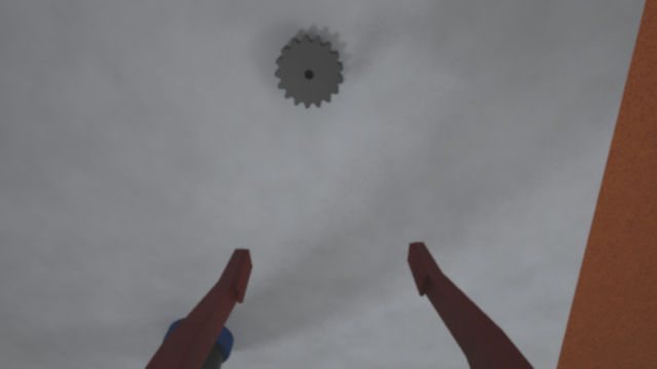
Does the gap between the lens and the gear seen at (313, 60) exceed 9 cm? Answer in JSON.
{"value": true}
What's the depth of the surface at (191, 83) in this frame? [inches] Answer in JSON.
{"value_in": 9.7}
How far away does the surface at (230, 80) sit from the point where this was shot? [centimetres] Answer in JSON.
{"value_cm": 24.6}
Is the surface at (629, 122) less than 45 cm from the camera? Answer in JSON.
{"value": false}
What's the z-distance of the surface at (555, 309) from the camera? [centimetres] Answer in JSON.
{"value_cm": 39.0}
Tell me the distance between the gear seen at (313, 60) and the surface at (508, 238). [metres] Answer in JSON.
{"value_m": 0.277}
